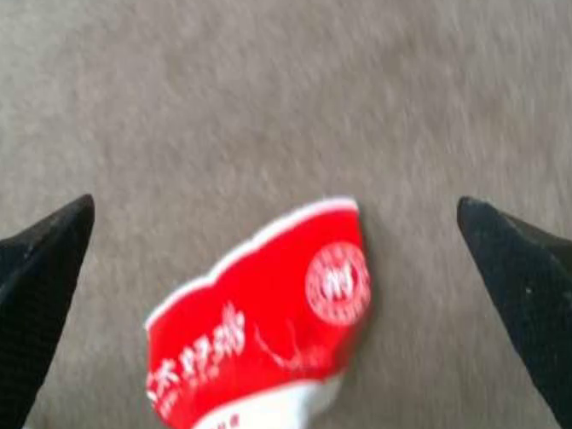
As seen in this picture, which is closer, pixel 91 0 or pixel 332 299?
pixel 332 299

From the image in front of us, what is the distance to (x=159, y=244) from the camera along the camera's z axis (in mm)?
313

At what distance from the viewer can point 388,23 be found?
278 mm

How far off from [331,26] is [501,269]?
206 millimetres

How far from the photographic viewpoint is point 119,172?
1.069 feet

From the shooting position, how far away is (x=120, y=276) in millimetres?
321

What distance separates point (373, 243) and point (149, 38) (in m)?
0.213

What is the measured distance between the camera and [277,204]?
29.0 cm

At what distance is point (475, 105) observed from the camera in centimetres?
26.3

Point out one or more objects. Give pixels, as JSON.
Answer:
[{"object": "wrapper", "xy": [265, 321]}]

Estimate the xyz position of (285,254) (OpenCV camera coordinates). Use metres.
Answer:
(-0.001, 0.018, 0.248)

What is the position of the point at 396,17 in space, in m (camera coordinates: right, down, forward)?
(0.071, -0.096, 0.277)

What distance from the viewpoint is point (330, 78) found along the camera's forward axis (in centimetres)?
28.5

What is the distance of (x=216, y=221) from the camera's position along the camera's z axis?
0.302 metres

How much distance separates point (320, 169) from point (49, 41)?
0.271 m

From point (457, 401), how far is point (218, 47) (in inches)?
9.40
